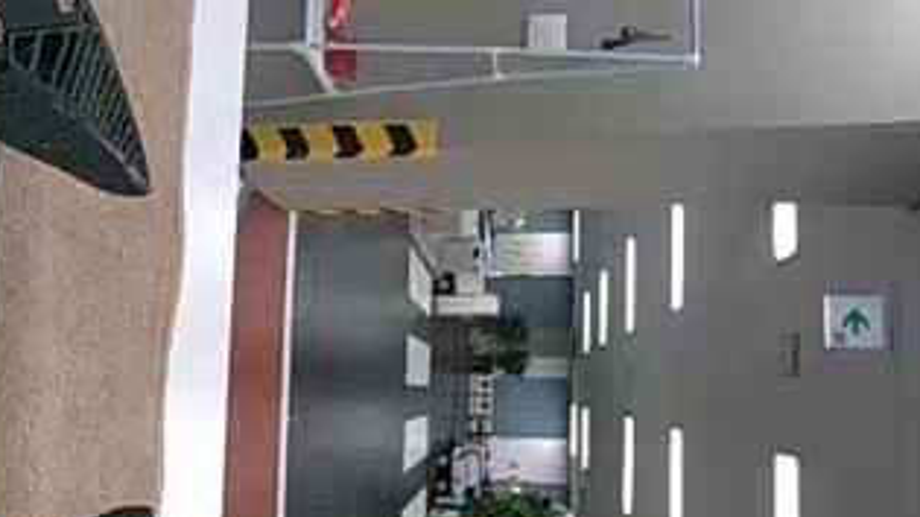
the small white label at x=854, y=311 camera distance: 2.68 metres
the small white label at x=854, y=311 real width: 0.23 metres
